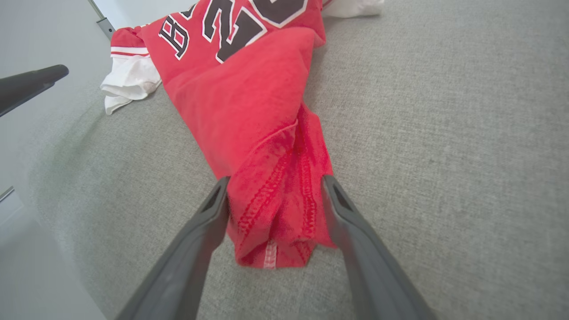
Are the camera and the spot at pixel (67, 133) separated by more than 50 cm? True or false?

False.

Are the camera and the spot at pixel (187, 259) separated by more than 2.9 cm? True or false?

True.

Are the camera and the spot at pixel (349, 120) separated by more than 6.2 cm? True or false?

True.

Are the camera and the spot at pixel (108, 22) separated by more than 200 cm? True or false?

False.

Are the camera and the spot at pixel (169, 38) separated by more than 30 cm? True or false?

False.

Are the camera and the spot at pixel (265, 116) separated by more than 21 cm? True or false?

False.

